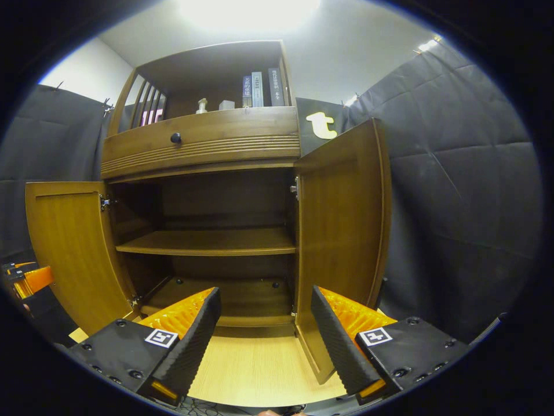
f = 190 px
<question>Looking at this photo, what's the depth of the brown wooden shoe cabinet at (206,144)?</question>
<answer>38.1cm</answer>
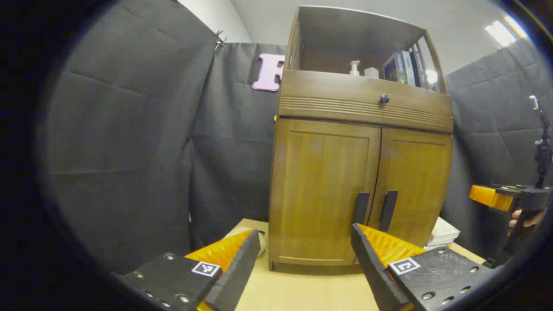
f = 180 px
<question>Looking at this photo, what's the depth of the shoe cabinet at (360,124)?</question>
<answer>42.8cm</answer>
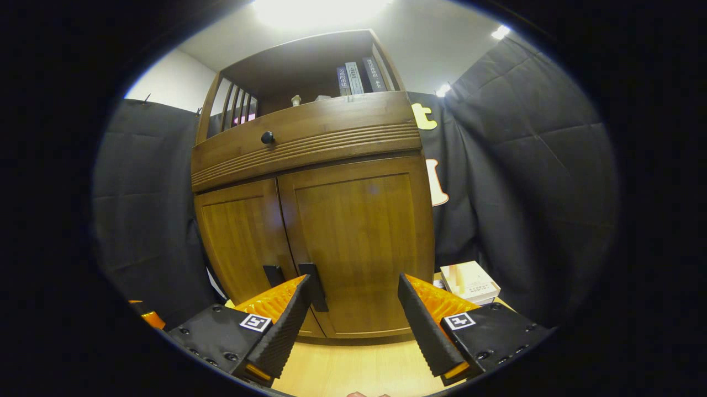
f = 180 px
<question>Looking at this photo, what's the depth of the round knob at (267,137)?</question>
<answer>28.3cm</answer>
